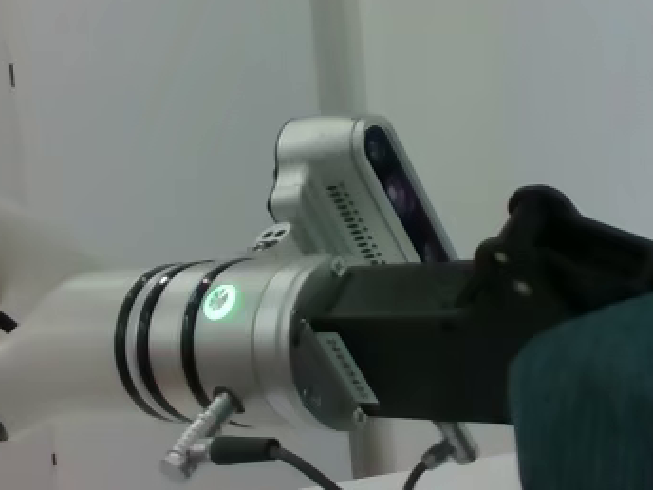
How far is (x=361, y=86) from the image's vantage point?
135.4cm

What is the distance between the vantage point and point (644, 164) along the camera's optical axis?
2.817ft

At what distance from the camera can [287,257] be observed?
14.91 inches

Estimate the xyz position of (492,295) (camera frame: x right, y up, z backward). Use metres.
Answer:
(0.043, -0.013, -0.293)

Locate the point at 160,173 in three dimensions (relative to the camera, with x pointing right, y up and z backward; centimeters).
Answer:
(-20.4, 8.8, -142.5)

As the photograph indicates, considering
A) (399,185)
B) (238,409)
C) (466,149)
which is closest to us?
(238,409)

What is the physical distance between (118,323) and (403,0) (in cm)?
89.5

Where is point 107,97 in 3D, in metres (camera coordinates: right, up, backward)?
(-0.266, 0.179, -1.415)

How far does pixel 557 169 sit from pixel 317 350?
0.670 meters

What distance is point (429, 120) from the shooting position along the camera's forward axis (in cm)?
118.8

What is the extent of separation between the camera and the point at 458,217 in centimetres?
115.4

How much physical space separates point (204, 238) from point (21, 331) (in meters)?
1.009

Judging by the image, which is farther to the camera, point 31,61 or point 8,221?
point 31,61

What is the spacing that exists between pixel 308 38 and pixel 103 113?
0.871ft

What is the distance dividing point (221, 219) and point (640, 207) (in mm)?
676

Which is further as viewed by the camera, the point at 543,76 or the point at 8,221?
the point at 543,76

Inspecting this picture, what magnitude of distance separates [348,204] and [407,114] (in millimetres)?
841

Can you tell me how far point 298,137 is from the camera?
16.53 inches

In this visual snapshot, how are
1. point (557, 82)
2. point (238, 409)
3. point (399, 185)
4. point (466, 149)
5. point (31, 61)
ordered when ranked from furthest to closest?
1. point (31, 61)
2. point (466, 149)
3. point (557, 82)
4. point (399, 185)
5. point (238, 409)

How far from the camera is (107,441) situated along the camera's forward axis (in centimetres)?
143.4

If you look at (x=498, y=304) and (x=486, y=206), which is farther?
(x=486, y=206)

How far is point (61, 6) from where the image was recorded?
1.404m

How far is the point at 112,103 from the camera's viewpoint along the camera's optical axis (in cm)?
141.6
